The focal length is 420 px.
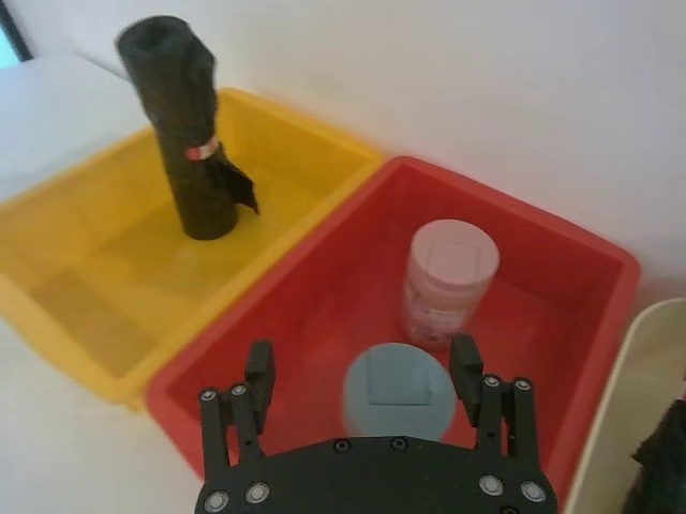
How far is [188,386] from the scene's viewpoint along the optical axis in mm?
213

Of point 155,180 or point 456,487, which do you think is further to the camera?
point 155,180

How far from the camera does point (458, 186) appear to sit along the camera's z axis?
299 millimetres

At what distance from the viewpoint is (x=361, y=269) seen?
12.93 inches

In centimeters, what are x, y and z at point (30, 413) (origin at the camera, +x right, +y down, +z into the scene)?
(-19.6, 9.8, 26.0)

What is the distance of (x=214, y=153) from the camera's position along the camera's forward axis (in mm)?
297

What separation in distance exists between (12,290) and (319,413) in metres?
0.192

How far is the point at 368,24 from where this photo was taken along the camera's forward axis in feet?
0.931

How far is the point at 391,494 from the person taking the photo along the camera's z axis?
3.82 inches

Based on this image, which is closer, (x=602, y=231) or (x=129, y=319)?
(x=602, y=231)

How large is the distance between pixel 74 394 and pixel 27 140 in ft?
1.049

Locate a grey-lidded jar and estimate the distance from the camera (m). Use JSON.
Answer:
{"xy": [399, 390], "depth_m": 0.184}

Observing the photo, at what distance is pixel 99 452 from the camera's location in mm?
246

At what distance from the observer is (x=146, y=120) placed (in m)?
0.468

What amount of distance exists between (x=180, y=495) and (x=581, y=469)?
204mm

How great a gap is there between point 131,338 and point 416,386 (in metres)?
0.209

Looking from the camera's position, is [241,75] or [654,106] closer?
[654,106]

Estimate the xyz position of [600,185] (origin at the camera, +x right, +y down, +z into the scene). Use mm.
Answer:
(155, -43, 254)
